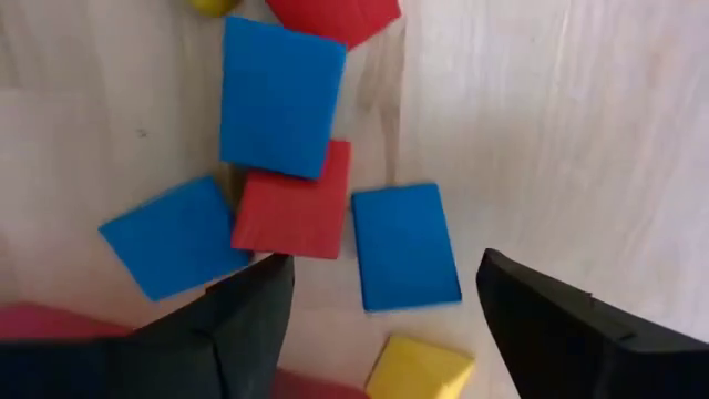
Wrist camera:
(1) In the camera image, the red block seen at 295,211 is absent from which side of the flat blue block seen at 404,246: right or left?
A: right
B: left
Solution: A: right
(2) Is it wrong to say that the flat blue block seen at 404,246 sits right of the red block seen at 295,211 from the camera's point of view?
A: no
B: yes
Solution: A: no
